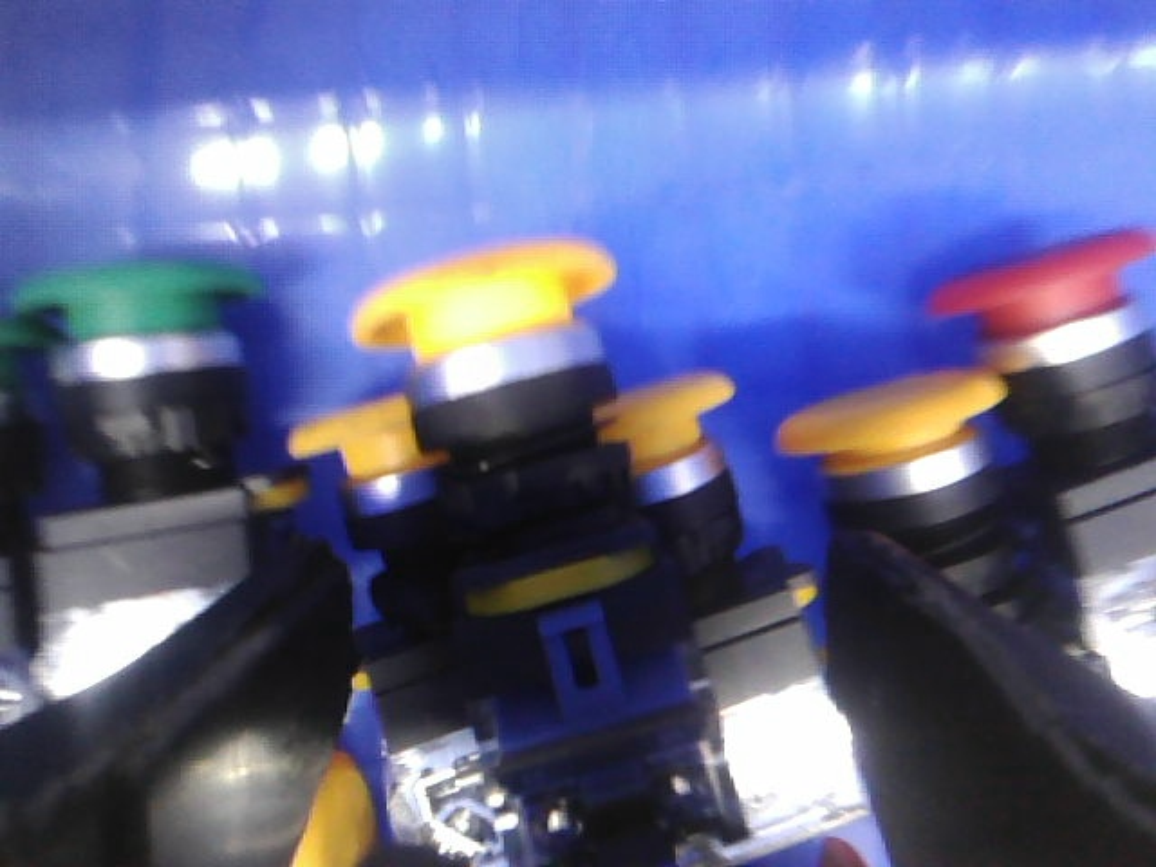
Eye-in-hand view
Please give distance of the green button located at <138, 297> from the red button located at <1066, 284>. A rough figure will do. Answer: 6 inches
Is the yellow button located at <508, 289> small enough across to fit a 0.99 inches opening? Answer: yes
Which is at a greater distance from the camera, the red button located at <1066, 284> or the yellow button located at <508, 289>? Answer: the red button
